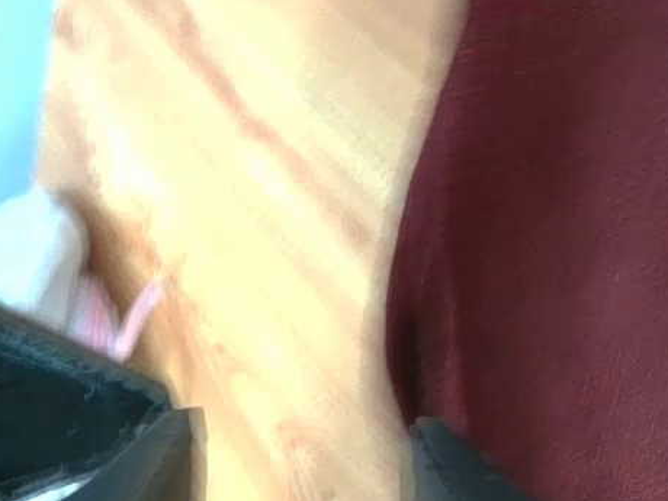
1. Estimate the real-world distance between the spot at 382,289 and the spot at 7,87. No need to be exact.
12 inches
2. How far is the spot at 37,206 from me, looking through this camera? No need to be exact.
16 inches
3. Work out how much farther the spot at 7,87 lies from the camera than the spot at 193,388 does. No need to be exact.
5 inches
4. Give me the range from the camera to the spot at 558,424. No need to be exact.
8 inches
